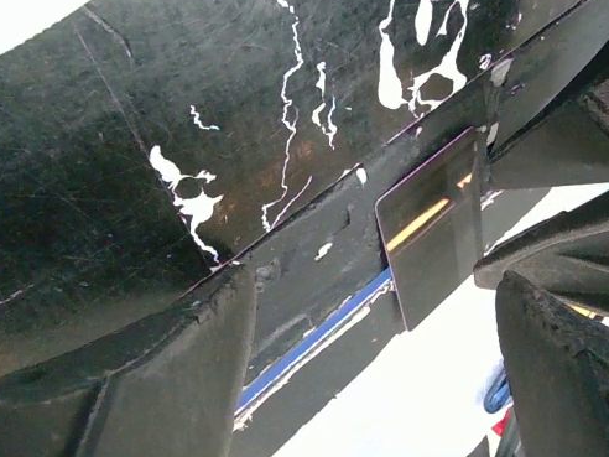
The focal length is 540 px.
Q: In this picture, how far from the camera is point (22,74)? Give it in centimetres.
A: approx. 9.1 cm
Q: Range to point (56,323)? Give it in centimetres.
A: approx. 12.5 cm
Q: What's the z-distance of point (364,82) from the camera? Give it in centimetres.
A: approx. 14.3 cm
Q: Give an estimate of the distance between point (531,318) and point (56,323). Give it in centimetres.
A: approx. 10.1 cm
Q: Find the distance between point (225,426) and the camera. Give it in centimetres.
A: approx. 12.1 cm
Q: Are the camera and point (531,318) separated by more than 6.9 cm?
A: yep
